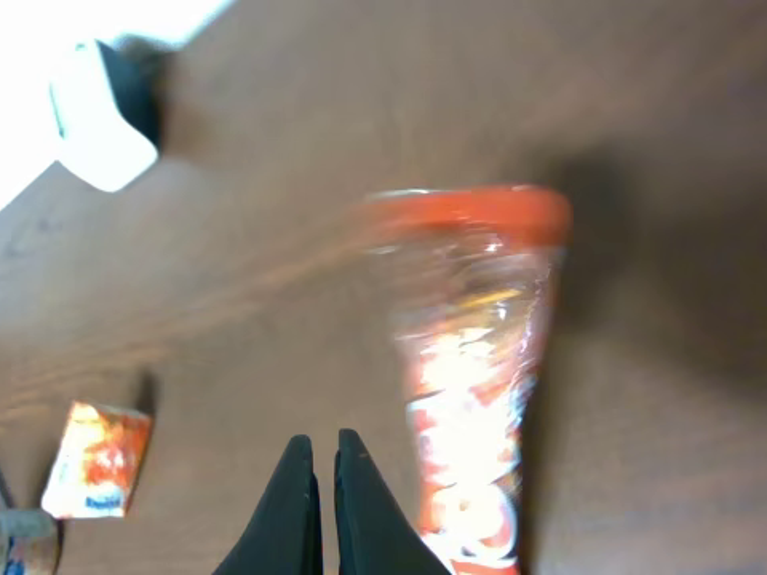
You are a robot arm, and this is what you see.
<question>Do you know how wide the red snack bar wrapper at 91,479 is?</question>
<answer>5.6 centimetres</answer>
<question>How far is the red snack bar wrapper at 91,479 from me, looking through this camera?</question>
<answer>About 35.2 centimetres.</answer>
